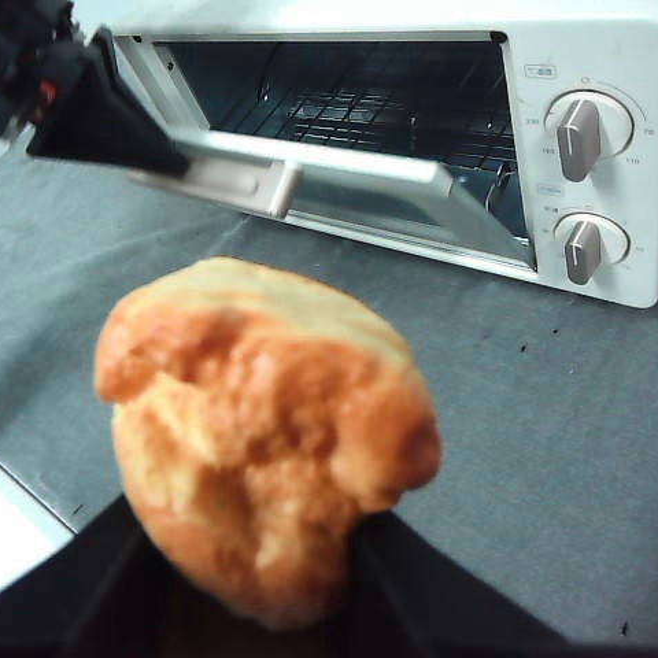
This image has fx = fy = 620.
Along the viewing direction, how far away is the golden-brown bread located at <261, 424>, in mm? Approx. 79 millimeters
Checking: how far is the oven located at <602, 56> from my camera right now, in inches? Approx. 9.6 inches
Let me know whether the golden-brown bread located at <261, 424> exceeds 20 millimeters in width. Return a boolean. True
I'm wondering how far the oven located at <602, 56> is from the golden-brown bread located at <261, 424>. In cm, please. Approx. 24.5 centimeters
